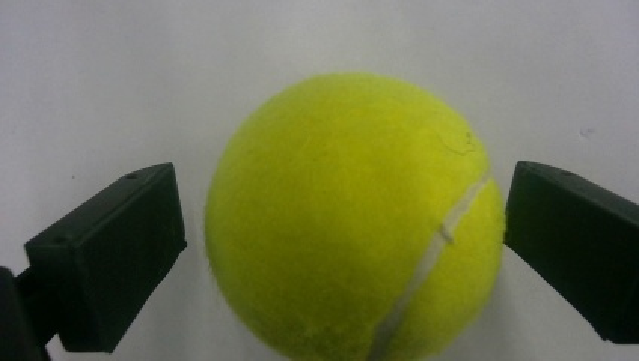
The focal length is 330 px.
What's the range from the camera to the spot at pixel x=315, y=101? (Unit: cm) About 5.9cm.
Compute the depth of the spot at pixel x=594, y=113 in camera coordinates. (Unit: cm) Around 11.6cm.
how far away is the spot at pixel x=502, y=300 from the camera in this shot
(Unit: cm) The spot at pixel x=502, y=300 sits about 10.9cm away.
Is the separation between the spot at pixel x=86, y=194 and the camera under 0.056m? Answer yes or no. No
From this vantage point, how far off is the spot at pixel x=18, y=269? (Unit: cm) About 10.9cm.
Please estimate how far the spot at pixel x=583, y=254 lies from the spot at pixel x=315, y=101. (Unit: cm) Just about 6.4cm.
